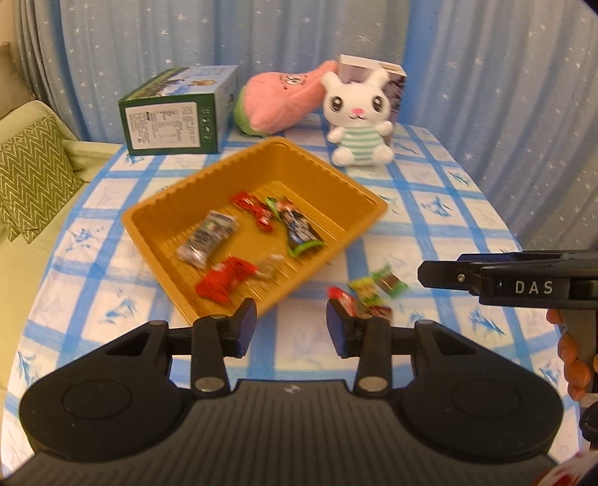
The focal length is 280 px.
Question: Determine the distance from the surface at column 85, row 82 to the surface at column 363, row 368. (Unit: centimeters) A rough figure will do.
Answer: 135 cm

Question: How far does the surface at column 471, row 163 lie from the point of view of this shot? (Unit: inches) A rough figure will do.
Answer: 29 in

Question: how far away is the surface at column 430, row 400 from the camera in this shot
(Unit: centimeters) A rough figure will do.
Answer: 5 cm

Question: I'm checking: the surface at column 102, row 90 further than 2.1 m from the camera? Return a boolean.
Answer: False

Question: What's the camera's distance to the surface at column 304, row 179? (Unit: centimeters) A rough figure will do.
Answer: 42 cm

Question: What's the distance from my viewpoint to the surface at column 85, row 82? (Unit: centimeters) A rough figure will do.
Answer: 80 cm

